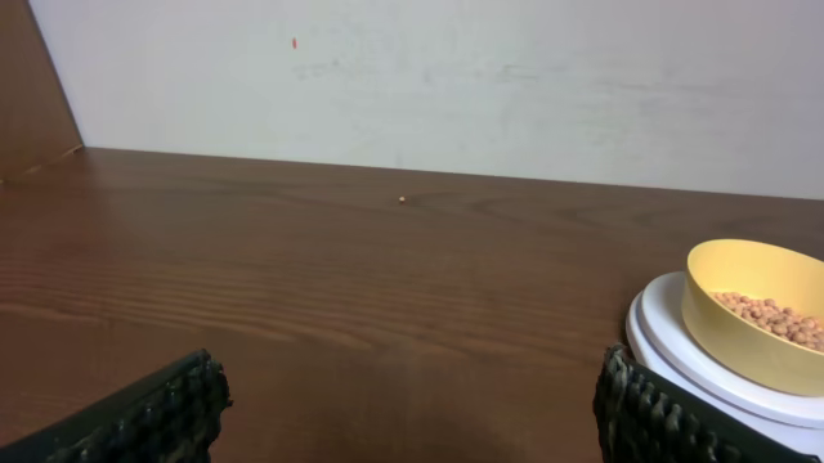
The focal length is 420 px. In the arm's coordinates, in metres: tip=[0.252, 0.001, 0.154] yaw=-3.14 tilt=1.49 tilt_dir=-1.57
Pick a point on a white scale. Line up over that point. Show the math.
White scale: pixel (786, 416)
Going straight down, the gripper lands: below the picture
Offset right in the picture ≈ 0.225 m
Offset up in the picture ≈ 0.092 m
Picture right, in the arm's axes = (cos(yaw), sin(yaw)) = (cos(-3.14), sin(-3.14)) = (-1.000, -0.002)
Picture up, in the arm's axes = (-sin(yaw), cos(yaw)) = (0.002, -1.000)
Move = offset right × picture right + offset up × picture up = 0.225 × (-1.000, -0.002) + 0.092 × (0.002, -1.000) = (-0.225, -0.092) m
New position = tip + move = (0.252, 0.001) + (-0.225, -0.092) = (0.027, -0.091) m
Length of the move = √((-0.225)² + (-0.092)²) = 0.243 m
Already lined up (within 0.02 m)? 0.243 ≥ 0.02, so no
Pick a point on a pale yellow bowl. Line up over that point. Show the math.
Pale yellow bowl: pixel (762, 270)
Going straight down, the gripper lands: below the picture
Offset right in the picture ≈ 0.266 m
Offset up in the picture ≈ 0.190 m
Picture right, in the arm's axes = (cos(yaw), sin(yaw)) = (cos(-3.14), sin(-3.14)) = (-1.000, -0.002)
Picture up, in the arm's axes = (-sin(yaw), cos(yaw)) = (0.002, -1.000)
Move = offset right × picture right + offset up × picture up = 0.266 × (-1.000, -0.002) + 0.190 × (0.002, -1.000) = (-0.266, -0.191) m
New position = tip + move = (0.252, 0.001) + (-0.266, -0.191) = (-0.014, -0.190) m
Length of the move = √((-0.266)² + (-0.191)²) = 0.327 m
Already lined up (within 0.02 m)? 0.327 ≥ 0.02, so no
